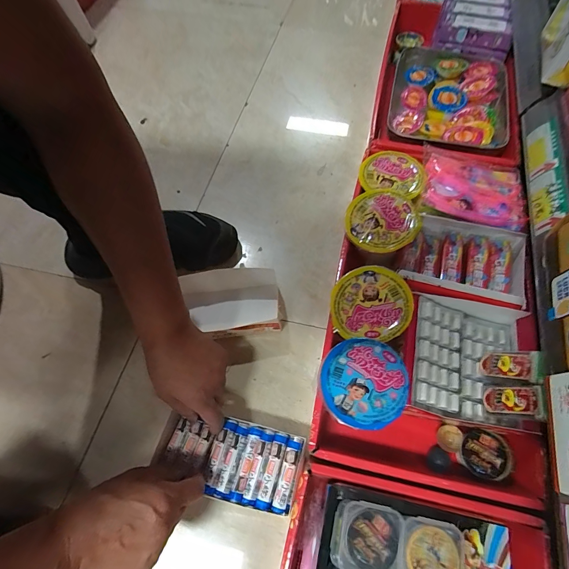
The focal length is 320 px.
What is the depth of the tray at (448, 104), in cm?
57.5
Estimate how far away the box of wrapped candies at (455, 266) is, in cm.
40.4
